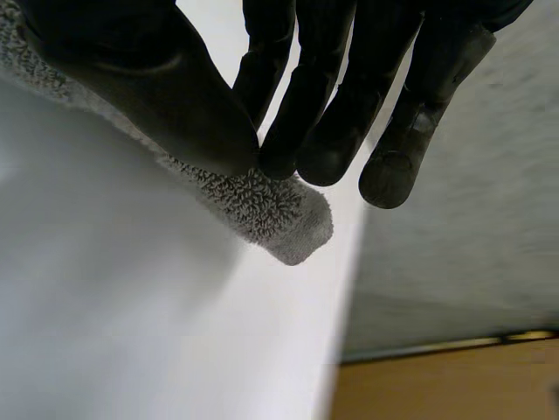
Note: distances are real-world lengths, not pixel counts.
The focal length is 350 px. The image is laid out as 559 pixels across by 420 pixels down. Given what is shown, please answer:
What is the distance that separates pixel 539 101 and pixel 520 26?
0.379 feet

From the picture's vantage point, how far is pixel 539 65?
1.605 feet

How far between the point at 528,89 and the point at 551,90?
29mm

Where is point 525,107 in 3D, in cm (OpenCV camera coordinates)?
(38.1, -15.3, 52.2)

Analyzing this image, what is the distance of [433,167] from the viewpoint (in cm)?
62.2

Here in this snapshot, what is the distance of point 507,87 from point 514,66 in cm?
2.9

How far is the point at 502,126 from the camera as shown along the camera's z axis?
0.548 metres

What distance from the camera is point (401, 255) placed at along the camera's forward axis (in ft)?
2.482

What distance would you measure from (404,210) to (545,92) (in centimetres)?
29.2

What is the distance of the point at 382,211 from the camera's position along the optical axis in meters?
0.712

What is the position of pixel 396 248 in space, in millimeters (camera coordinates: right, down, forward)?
(261, 89, 749)

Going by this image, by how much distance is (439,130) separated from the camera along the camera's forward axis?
581 millimetres

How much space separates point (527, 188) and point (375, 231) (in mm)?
283

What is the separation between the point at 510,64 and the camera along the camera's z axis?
0.500 meters

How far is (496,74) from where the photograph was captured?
51.2 centimetres

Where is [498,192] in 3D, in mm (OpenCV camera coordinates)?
(396, -27, 609)

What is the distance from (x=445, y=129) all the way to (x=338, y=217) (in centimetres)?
28.0

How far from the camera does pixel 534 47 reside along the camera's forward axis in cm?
48.1
